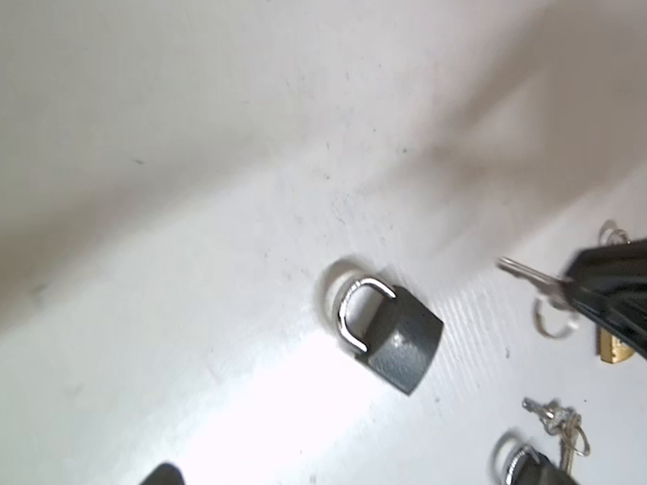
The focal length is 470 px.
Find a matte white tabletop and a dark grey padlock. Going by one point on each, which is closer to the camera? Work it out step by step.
Matte white tabletop: at (57, 173), depth ≈ 12.3 cm
Dark grey padlock: at (391, 339), depth ≈ 17.5 cm
Comparison: 12.3 < 17.5
Answer: matte white tabletop
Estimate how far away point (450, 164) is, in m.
0.203
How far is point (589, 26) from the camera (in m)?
0.253
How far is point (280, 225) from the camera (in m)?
0.160
